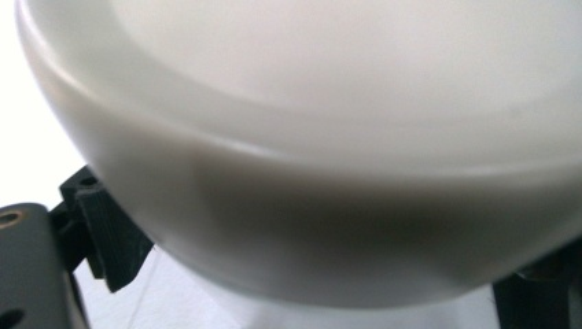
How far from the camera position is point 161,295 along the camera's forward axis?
0.168 meters

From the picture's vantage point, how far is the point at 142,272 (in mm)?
175

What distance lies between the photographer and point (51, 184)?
0.667ft

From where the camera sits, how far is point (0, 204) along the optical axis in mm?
194

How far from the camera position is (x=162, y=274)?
174mm

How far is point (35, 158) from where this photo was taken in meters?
0.214

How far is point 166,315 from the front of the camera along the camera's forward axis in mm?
163

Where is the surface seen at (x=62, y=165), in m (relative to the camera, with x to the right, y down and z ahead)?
(-0.164, 0.000, 0.212)

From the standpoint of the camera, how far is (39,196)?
7.79 inches

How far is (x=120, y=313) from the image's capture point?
162 mm

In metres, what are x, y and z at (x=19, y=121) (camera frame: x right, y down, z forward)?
(-0.215, -0.034, 0.234)

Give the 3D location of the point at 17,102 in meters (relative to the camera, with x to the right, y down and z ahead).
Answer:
(-0.227, -0.052, 0.245)
